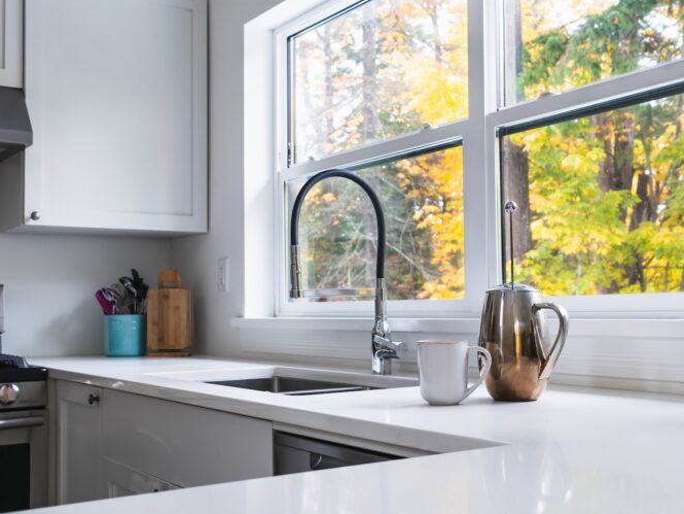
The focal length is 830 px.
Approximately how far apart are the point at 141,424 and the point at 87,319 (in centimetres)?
138

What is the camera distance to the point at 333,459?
54.0 inches

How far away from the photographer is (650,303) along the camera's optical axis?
1.72 meters

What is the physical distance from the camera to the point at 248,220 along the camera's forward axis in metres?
2.99

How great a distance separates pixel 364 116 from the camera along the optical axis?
2672 mm

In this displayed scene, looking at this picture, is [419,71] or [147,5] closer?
[419,71]

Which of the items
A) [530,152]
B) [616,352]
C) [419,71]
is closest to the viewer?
[616,352]

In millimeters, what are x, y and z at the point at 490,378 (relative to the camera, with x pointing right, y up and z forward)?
(273, -224, 1533)

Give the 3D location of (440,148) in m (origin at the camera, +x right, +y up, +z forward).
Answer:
(0.27, 0.30, 2.32)

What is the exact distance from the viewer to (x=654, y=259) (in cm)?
173

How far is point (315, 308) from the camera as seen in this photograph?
2817mm

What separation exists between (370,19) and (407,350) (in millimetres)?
1099

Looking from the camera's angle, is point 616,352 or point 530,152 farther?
point 530,152

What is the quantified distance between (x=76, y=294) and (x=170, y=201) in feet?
1.79

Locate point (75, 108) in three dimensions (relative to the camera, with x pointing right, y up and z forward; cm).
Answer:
(-94, 52, 294)

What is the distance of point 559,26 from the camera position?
77.8 inches

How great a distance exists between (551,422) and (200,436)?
812 mm

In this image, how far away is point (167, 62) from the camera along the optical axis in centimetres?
317

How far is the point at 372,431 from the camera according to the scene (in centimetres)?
126

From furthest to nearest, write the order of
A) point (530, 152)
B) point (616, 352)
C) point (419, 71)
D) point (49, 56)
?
point (49, 56)
point (419, 71)
point (530, 152)
point (616, 352)

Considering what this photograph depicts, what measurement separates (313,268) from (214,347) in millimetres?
567

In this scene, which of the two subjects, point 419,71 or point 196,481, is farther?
point 419,71

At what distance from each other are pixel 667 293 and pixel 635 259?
0.11m
